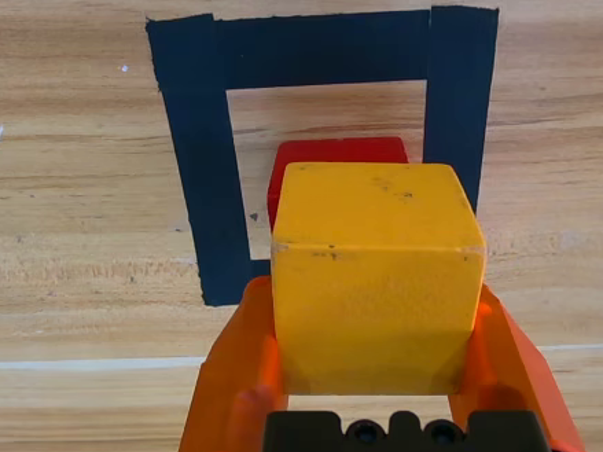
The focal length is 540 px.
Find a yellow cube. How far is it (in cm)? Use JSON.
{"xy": [378, 242], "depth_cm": 10.7}
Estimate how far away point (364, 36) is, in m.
0.159
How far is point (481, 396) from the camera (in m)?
0.105
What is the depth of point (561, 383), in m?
0.237
